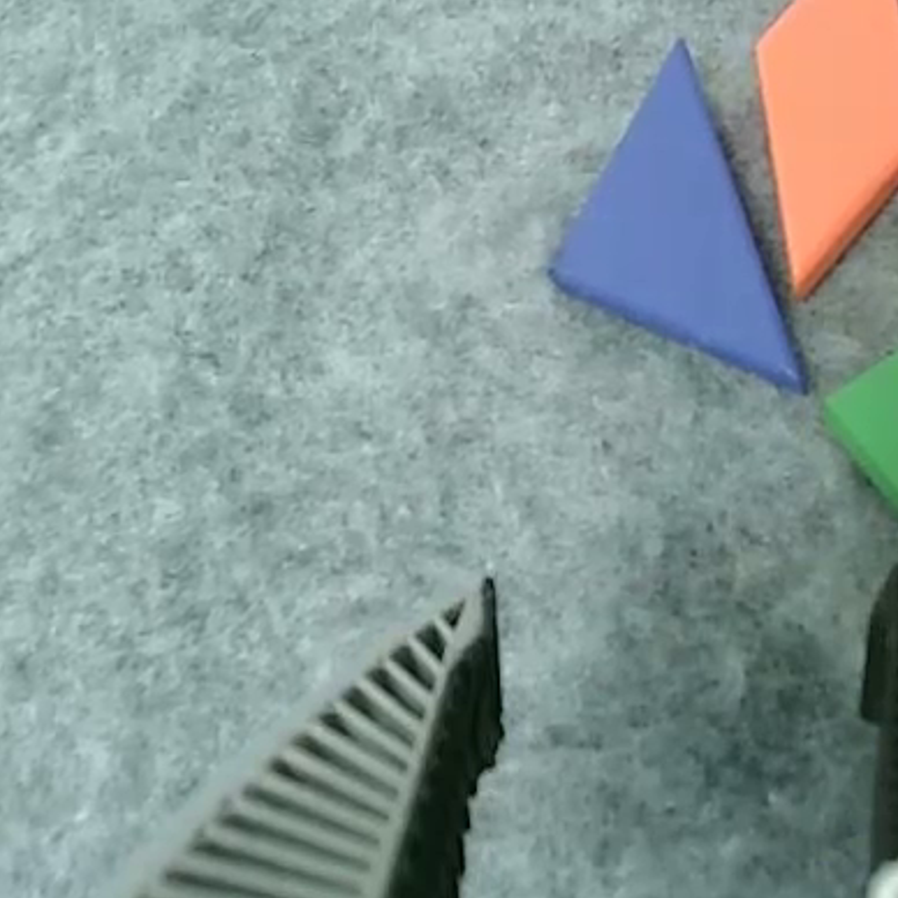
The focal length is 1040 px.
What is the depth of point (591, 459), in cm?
17.2
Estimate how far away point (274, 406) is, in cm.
18.6
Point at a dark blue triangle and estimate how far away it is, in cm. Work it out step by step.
Pixel: (670, 232)
Opposite edges: (557, 284), (748, 213)
Apparent size = √((748 - 557)² + (284 - 213)²) = 204 px
True size ≈ 3.3 cm
Distance from the camera = focal length × true size / apparent size = 1040 × 3.3 / 204 = 16.8 cm
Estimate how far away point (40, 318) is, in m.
0.20
